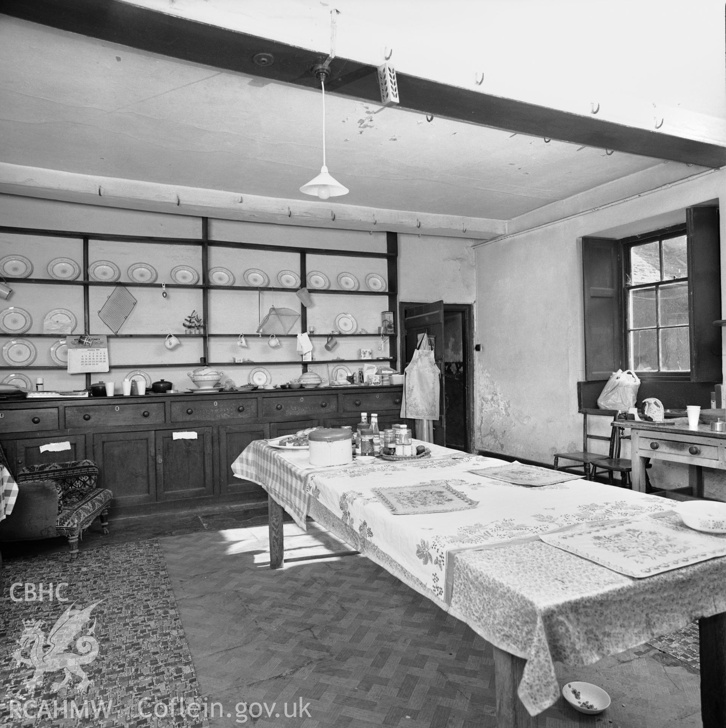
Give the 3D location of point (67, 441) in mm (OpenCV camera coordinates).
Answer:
(-2609, 686, 4730)

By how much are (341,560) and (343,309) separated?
3.65m

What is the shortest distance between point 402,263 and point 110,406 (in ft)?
12.9

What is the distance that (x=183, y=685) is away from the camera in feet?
7.45

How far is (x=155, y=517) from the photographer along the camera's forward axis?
4.98 metres

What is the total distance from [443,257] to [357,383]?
7.26 feet

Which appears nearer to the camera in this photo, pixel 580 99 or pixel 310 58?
pixel 310 58

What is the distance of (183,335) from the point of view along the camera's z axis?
231 inches

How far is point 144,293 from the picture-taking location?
5773mm

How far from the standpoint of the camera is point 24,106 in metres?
3.68

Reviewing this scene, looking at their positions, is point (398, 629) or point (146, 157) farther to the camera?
point (146, 157)

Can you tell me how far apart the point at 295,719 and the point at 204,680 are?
499 mm

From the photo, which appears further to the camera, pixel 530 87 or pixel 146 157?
pixel 146 157

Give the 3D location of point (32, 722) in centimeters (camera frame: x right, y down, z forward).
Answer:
(-126, 136, 204)

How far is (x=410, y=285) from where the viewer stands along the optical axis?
708 cm

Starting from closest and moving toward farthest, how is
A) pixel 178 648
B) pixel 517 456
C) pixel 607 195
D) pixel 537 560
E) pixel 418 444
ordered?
pixel 537 560 → pixel 178 648 → pixel 418 444 → pixel 607 195 → pixel 517 456

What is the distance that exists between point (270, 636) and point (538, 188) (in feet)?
16.1

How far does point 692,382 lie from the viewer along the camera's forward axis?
483cm

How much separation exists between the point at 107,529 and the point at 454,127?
434cm

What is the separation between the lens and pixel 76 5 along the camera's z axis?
242cm

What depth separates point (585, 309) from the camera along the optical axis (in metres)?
5.54

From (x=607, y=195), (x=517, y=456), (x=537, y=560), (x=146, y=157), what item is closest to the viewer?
(x=537, y=560)

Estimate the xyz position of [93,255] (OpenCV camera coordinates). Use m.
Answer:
(-2.80, -1.13, 5.57)
